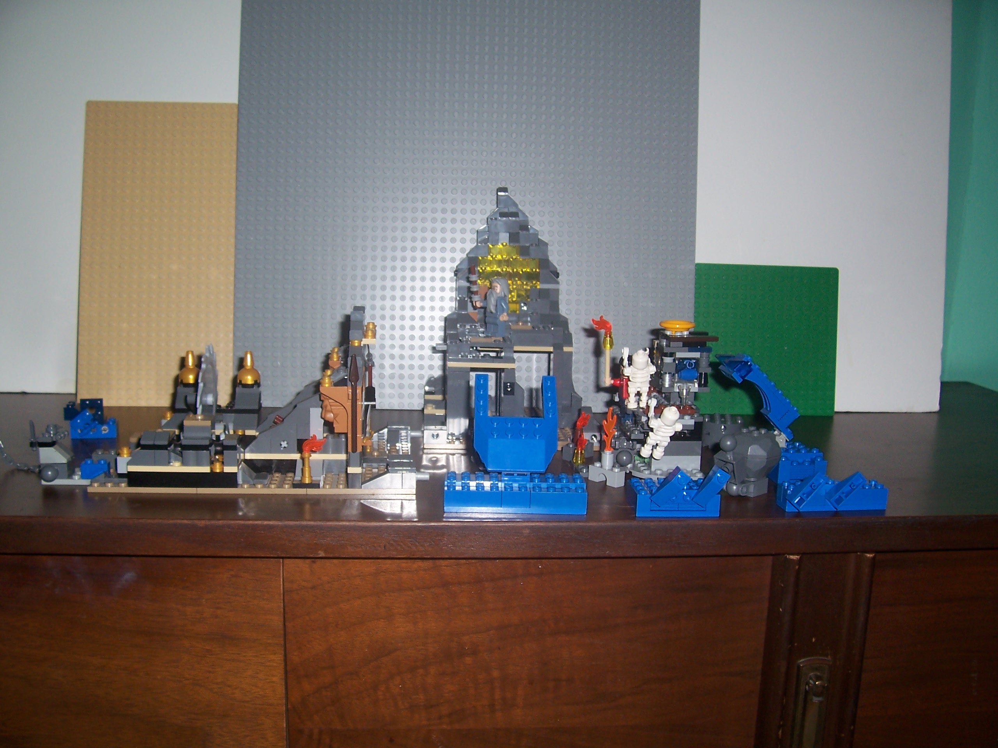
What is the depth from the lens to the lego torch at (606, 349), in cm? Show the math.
Edges: (600, 315), (611, 385)
Real size parallel to the image plane ≈ 4.7 cm
Size in pixels = √((611 - 600)² + (385 - 315)²) = 71 px
Focal length ≈ 980 px
Distance from the camera = focal length × real size / size in pixels = 980 × 4.7 / 71 = 64.9 cm
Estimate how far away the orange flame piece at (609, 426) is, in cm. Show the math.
Edges: (610, 406), (607, 451)
Real size parallel to the image plane ≈ 2.8 cm
Size in pixels = √((610 - 607)² + (451 - 406)²) = 45 px
Distance from the camera = focal length × real size / size in pixels = 980 × 2.8 / 45 = 61.0 cm
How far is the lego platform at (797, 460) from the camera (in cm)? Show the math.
Edges: (768, 474), (827, 463)
Real size parallel to the image plane ≈ 3.9 cm
Size in pixels = √((827 - 768)² + (474 - 463)²) = 60 px
Distance from the camera = focal length × real size / size in pixels = 980 × 3.9 / 60 = 63.7 cm
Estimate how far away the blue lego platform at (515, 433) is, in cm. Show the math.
Edges: (543, 375), (543, 472)
Real size parallel to the image plane ≈ 5.6 cm
Size in pixels = 472 - 375 = 97 px
Distance from the camera = focal length × real size / size in pixels = 980 × 5.6 / 97 = 56.6 cm
